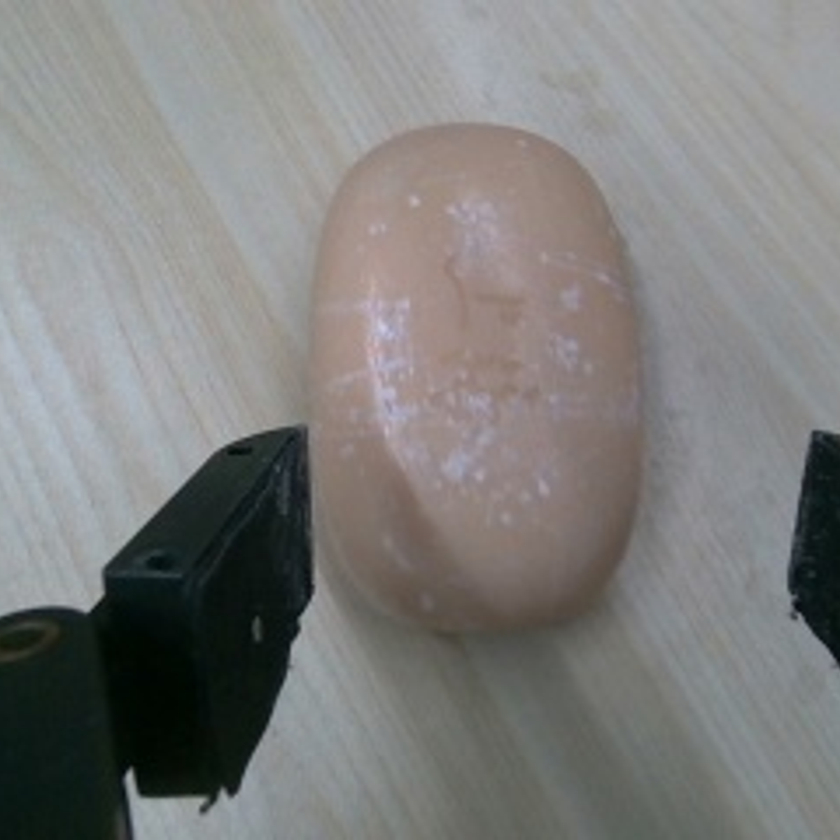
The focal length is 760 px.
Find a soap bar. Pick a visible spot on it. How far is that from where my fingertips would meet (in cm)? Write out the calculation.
Where the fingertips would meet: at (538, 463), depth ≈ 11.2 cm
Soap bar: at (477, 428), depth ≈ 12.2 cm
Forward = object depth − fingertip depth = 12.2 − 11.2 = 1.0 cm
Right of the fingertips ≈ -0.9 cm
Down from the fingertips ≈ -0.5 cm
Total distance = √(forward² + right² + down²) = √(1.0² + (-0.9)² + (-0.5)²) = 1.4 cm
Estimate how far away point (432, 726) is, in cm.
13.9
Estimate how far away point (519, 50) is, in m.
0.165
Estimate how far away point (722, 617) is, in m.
0.146
